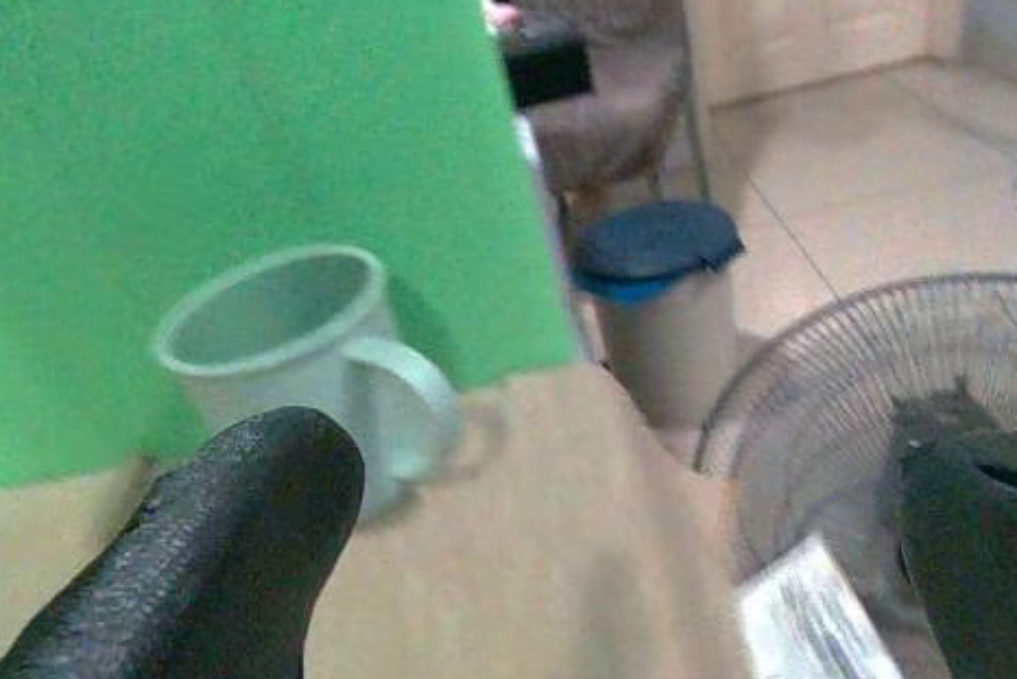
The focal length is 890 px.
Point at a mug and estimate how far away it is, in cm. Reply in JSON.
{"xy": [273, 361], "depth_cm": 28.5}
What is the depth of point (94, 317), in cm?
35.9
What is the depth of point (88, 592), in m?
0.06
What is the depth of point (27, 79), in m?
0.31
